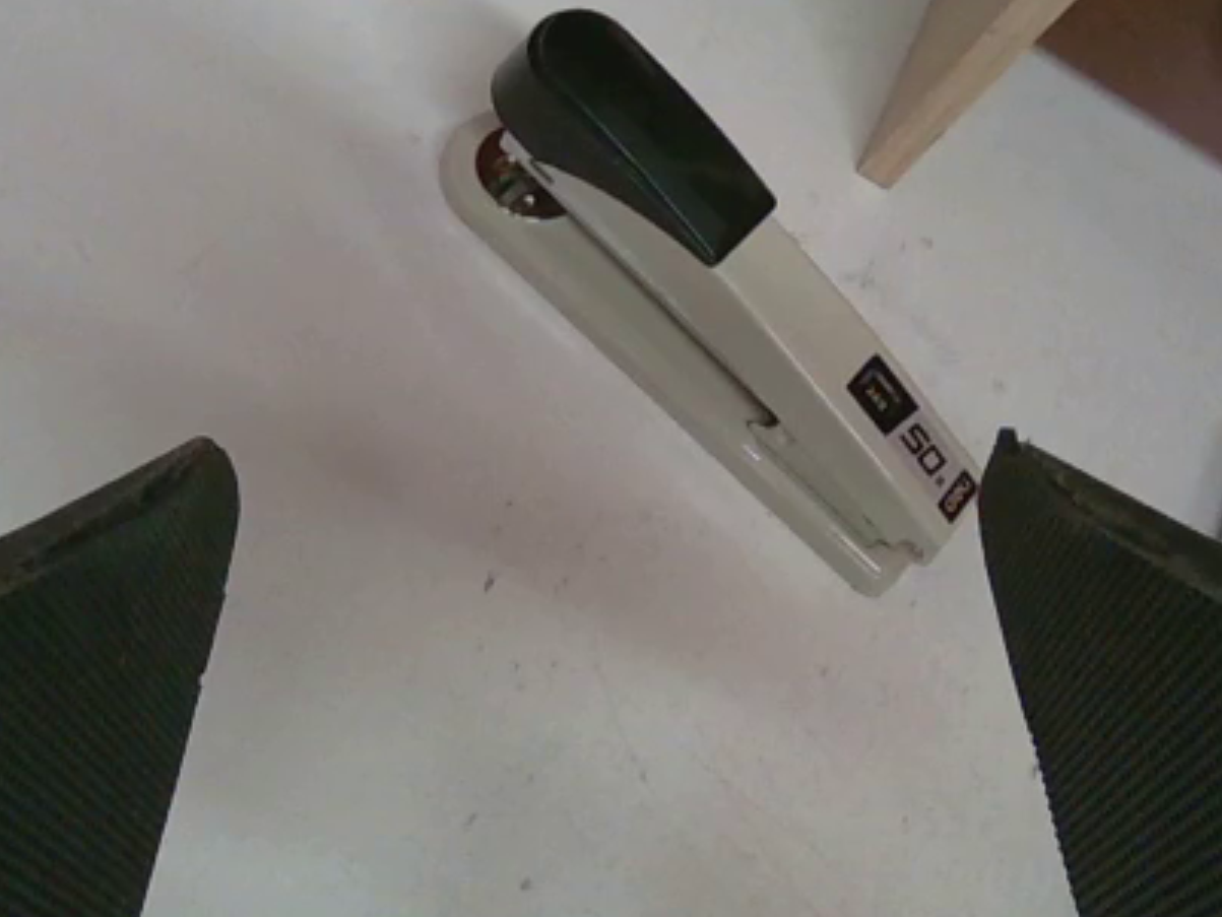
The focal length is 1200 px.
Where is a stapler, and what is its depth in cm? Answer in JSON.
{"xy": [601, 184], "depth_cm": 25.9}
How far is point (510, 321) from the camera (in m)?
0.287
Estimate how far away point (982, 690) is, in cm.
28.5
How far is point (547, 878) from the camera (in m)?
0.236
